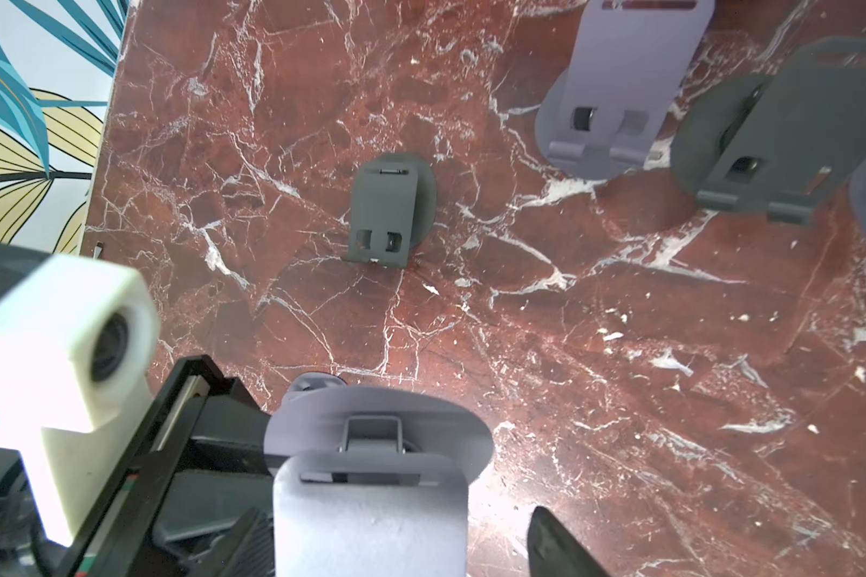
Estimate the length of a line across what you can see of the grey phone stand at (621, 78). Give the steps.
Actual size ≈ 6.1 cm
Opposite edges: (572, 56), (671, 101)
Apparent size = √((671 - 572)² + (101 - 56)²) = 109 px
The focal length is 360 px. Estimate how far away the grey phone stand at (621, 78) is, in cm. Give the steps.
Distance from the camera = focal length · actual size / apparent size = 360 · 6.1 / 109 = 20.1 cm
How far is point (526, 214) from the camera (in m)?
0.292
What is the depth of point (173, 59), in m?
0.422
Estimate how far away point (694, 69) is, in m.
0.253
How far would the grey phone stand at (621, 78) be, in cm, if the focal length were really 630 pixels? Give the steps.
Distance from the camera = focal length · actual size / apparent size = 630 · 6.1 / 109 = 35.3 cm
